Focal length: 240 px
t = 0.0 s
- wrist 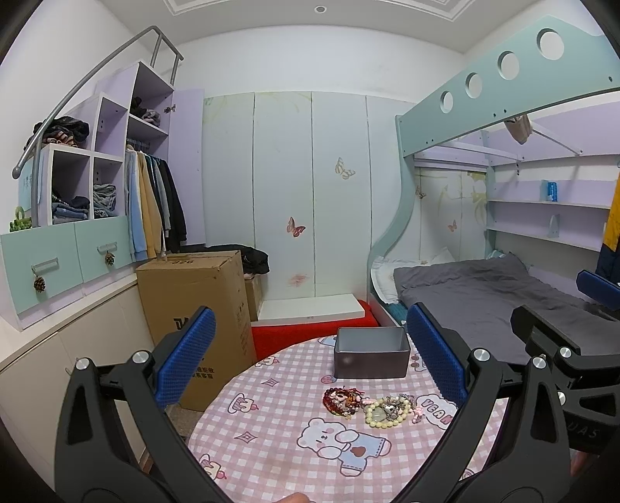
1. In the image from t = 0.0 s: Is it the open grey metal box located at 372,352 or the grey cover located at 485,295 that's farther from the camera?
the grey cover
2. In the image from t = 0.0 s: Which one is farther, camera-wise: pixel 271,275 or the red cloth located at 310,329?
pixel 271,275
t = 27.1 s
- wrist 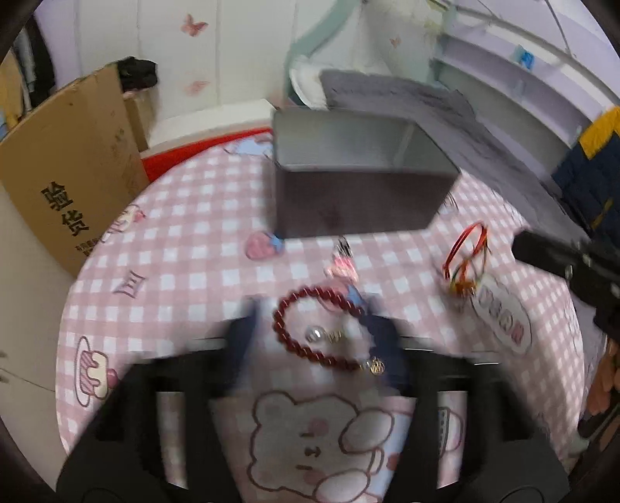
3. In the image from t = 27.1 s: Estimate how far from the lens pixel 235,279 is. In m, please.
0.16 m
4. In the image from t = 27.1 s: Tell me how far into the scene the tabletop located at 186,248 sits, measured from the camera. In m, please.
0.17 m
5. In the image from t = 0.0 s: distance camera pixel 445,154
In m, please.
1.54 m
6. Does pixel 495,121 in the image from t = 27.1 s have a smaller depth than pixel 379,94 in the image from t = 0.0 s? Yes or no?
yes
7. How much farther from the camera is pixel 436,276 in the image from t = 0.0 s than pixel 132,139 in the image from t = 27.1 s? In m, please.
0.69 m
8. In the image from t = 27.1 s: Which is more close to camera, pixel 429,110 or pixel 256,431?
pixel 256,431
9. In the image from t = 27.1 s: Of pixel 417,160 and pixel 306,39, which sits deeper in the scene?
pixel 306,39
